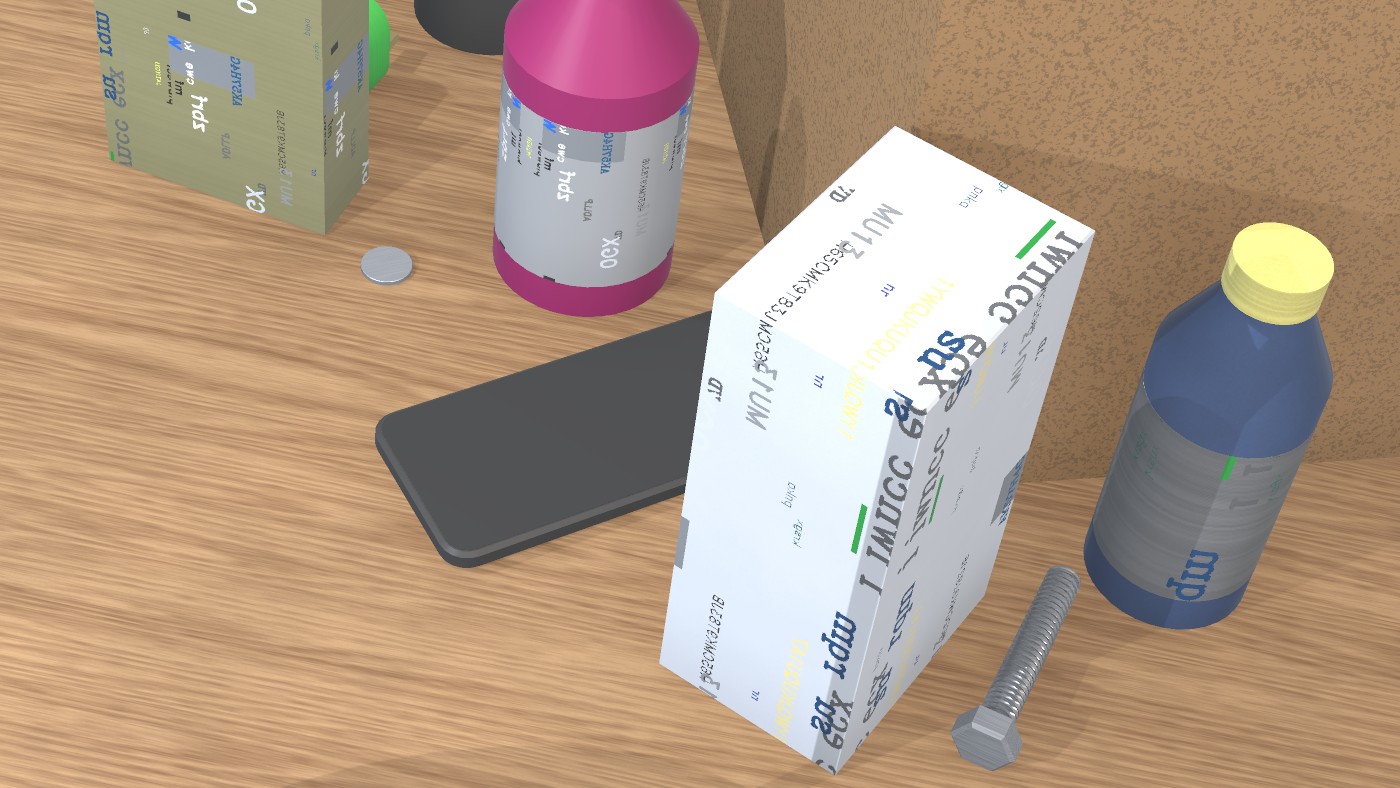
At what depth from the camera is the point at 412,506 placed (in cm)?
78.0

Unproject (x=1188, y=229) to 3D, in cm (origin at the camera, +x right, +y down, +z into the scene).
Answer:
(15.2, -5.1, 74.0)

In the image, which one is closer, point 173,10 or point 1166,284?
point 1166,284

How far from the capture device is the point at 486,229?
87.8 cm

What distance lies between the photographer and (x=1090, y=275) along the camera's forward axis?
2.452 ft

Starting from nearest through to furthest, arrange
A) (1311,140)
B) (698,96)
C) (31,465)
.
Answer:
(1311,140) → (31,465) → (698,96)

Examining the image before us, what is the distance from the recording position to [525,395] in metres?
0.812

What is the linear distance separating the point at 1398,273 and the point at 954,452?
0.205 metres

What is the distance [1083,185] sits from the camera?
2.353ft

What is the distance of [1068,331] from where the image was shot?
0.765 meters

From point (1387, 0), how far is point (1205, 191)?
80 millimetres

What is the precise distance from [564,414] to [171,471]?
13.1 cm

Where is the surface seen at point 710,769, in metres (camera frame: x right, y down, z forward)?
(0.003, 0.114, 0.725)

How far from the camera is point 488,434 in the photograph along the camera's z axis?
798 mm

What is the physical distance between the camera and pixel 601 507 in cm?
78.2

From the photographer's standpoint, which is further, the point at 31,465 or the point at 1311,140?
the point at 31,465

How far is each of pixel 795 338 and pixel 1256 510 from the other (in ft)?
0.645
